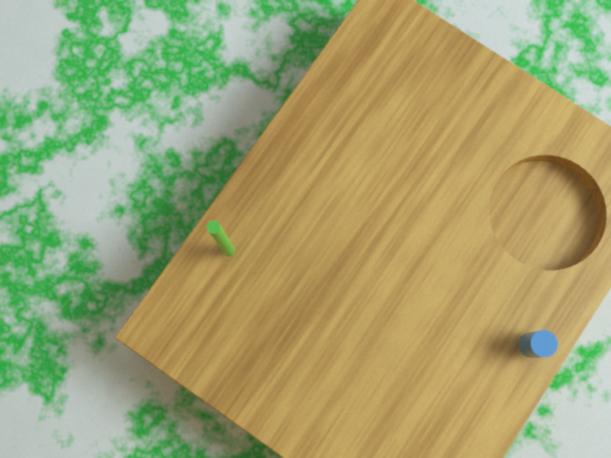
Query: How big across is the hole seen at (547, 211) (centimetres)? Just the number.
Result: 5
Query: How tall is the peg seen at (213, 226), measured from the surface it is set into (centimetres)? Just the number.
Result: 6
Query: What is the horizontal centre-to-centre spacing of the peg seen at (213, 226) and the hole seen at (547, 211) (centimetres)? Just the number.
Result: 14
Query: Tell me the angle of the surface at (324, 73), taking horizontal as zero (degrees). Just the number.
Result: 0
